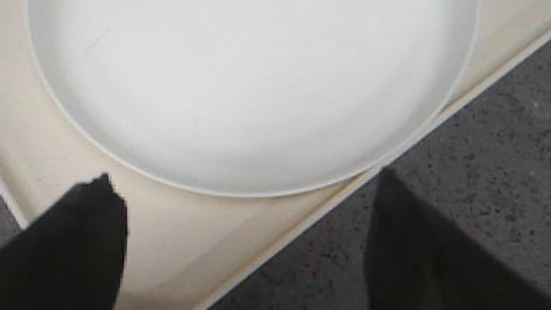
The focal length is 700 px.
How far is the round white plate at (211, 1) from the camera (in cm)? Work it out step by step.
Real span ~ 18.2 cm
Edges: (27, 1), (478, 1)
Span in the image = 478 - 27 = 451 px
Depth = focal length * real span / span in the image = 700 * 18.2 / 451 = 28.2 cm
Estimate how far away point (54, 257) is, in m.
0.09
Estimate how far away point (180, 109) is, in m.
0.28
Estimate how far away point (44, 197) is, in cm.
26.8
